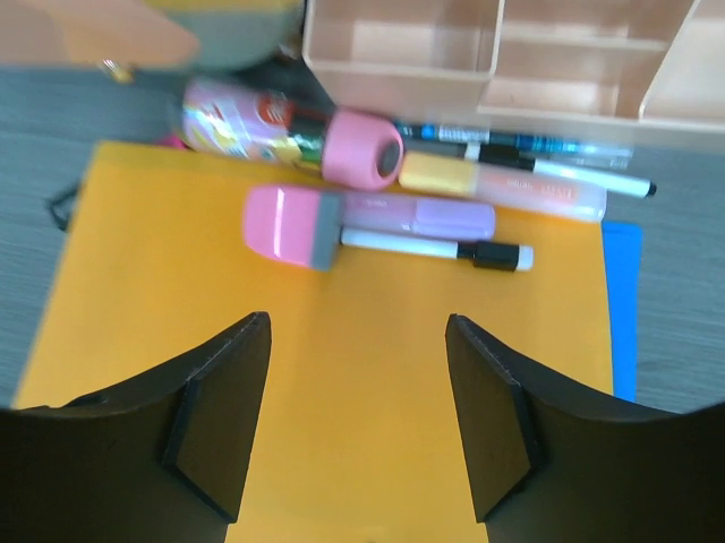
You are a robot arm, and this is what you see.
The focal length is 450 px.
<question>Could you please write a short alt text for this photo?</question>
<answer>Two dark gripper fingers reach over a flat yellow-orange surface scattered with markers and other stationery beside a compartmented tray.</answer>
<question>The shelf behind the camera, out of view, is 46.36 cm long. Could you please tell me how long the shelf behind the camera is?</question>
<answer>The shelf behind the camera is 46.36 cm long.</answer>
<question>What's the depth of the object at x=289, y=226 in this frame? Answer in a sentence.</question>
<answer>The range from the camera to the object at x=289, y=226 is 24.0 cm.</answer>
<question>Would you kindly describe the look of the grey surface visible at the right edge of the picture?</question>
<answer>Streaky, like wood grain</answer>
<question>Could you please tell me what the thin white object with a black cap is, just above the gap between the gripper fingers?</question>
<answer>A marker</answer>
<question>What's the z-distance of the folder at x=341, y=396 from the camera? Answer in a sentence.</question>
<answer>The folder at x=341, y=396 lies at roughly 23.8 cm from the camera.</answer>
